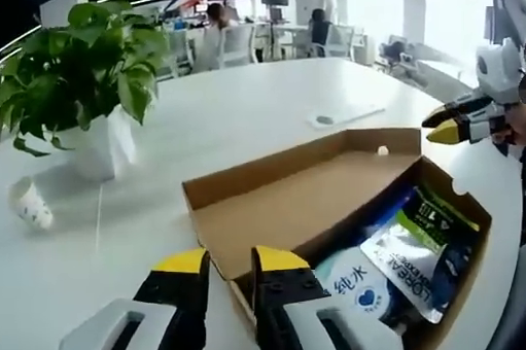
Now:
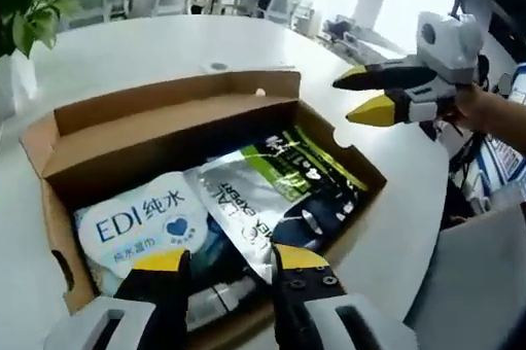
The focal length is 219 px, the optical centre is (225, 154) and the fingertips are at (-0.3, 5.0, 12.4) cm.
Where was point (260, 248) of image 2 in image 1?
[424, 299]
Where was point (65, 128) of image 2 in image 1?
[197, 202]
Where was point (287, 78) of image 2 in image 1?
[409, 135]
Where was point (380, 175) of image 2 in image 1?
[487, 214]
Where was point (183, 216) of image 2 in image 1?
[370, 287]
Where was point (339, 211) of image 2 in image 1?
[464, 253]
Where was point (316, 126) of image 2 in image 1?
[438, 179]
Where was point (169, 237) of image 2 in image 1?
[362, 308]
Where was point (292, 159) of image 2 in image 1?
[428, 214]
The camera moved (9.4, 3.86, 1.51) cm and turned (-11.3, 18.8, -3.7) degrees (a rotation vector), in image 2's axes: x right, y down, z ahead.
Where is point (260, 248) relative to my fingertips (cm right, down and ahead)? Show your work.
Same point in image 1: (424, 299)
Lens distortion: too large to triangulate
Depth ≈ 14.4 cm
Right of the camera ≈ 2.5 cm
Down from the camera ≈ 6.7 cm
Offset = (right, down, depth) − fingertips = (2.5, 6.7, 14.4) − (-0.3, 5.0, 12.4) = (2.8, 1.7, 2.0) cm
If I closed now, would that point be between the fingertips? no
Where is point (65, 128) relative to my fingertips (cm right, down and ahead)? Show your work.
Same point in image 1: (197, 202)
Lens distortion: too large to triangulate
Depth ≈ 23.8 cm
Right of the camera ≈ -21.8 cm
Down from the camera ≈ -3.5 cm
Offset = (right, down, depth) − fingertips = (-21.8, -3.5, 23.8) − (-0.3, 5.0, 12.4) = (-21.5, -8.5, 11.4) cm
If I closed now, would that point be between the fingertips? no
